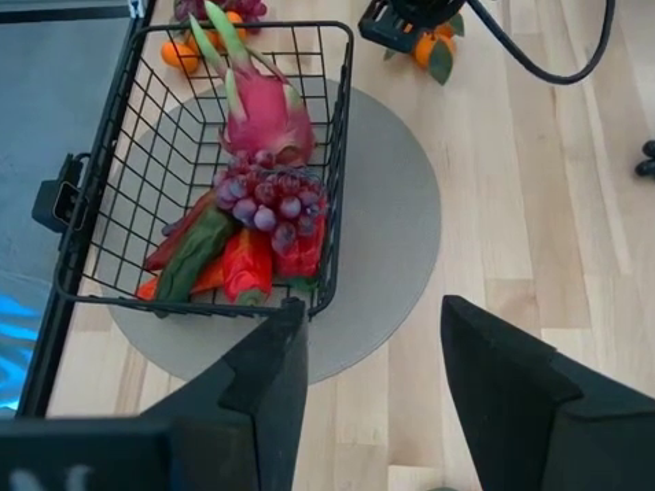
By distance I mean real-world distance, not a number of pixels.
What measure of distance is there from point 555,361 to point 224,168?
1.575 ft

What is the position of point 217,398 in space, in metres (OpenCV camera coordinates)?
(-0.015, 0.021, 0.060)

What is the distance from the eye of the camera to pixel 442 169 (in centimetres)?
48.8

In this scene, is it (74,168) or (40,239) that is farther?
(40,239)

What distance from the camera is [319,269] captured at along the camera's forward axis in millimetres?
419

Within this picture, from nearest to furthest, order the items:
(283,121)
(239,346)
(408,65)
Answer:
(239,346), (283,121), (408,65)

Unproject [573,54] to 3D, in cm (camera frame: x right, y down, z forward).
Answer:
(29.6, -23.1, 53.1)

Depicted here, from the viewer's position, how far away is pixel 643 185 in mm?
457

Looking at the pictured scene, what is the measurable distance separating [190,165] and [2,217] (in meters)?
1.342

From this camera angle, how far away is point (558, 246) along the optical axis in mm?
442

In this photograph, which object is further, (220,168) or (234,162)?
(220,168)

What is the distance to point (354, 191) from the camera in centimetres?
48.8

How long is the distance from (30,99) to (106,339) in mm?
1664

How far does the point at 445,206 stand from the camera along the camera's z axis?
0.471 metres

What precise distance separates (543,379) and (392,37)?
40.5cm

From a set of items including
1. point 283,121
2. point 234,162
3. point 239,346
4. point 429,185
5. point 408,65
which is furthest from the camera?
point 408,65

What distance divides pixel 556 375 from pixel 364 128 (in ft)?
1.567

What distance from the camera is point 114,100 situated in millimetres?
565

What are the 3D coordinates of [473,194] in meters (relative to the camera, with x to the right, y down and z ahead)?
(0.155, -0.055, 0.473)

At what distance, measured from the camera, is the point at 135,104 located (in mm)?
569

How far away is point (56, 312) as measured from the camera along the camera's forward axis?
18.32 inches

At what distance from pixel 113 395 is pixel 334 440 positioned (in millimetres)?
218

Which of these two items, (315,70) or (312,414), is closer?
(312,414)
